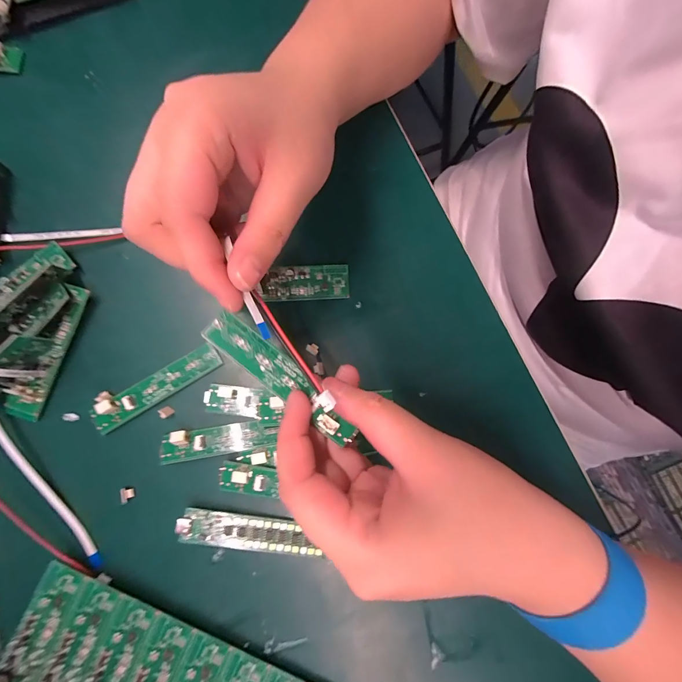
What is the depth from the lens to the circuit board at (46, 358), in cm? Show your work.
Edge pixels: (66, 283), (12, 415)
True span across the view ≈ 9.0 cm
Span in pixels = √((66 − 12)² + (415 − 283)²) = 143 px
Focal length ≈ 330 px
Distance = focal length × true span / span in pixels = 330 × 9.0 / 143 = 20.8 cm
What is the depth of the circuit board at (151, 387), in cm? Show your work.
Edge pixels: (92, 421), (215, 349)
True span across the view ≈ 8.9 cm
Span in pixels = √((215 − 92)² + (421 − 349)²) = 143 px
Distance = focal length × true span / span in pixels = 330 × 8.9 / 143 = 20.5 cm
